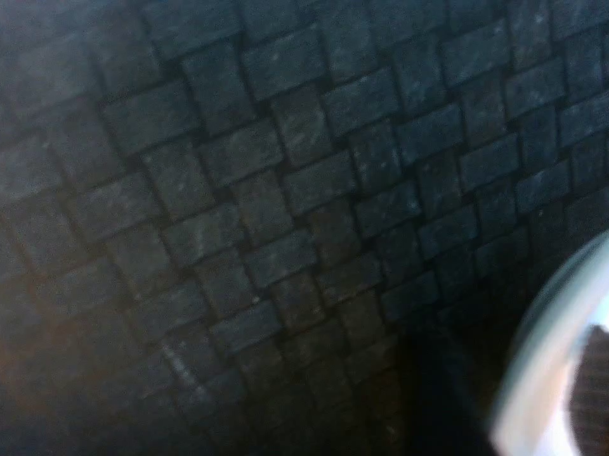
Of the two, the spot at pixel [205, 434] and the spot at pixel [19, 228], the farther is the spot at pixel [205, 434].
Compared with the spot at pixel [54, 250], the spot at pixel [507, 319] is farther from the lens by 3.2 centimetres.
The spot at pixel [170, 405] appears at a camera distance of 10.3 centimetres.
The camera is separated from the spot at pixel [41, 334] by 9.1 centimetres.
